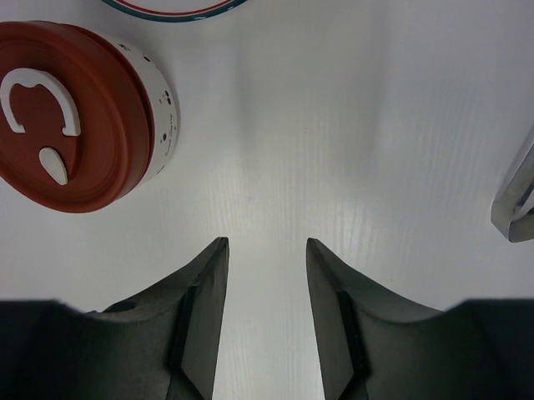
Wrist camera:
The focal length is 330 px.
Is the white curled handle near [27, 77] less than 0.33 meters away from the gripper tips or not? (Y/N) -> Y.
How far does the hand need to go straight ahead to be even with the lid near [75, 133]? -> About 0.072 meters.
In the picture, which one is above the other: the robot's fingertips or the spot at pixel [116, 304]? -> The robot's fingertips.
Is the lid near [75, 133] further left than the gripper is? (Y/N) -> Y.
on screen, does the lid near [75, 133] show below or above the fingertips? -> Above.
